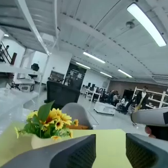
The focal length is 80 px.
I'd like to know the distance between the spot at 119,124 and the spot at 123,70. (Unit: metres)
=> 3.40
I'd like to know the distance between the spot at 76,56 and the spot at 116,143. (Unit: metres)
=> 6.11
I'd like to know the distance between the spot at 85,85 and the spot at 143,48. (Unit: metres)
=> 4.30
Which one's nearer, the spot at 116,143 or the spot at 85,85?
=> spot at 116,143
